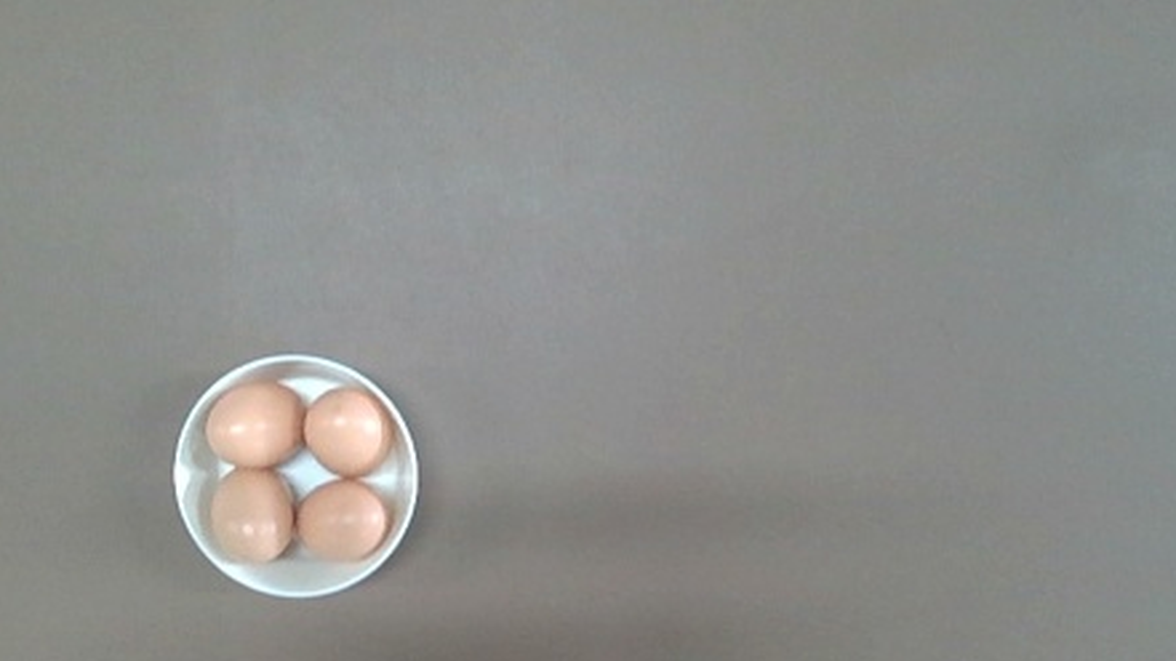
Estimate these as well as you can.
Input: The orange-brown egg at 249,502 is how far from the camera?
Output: 51 cm
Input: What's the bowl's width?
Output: 12 cm
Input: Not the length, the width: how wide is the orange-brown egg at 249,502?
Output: 4 cm
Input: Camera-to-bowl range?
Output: 52 cm
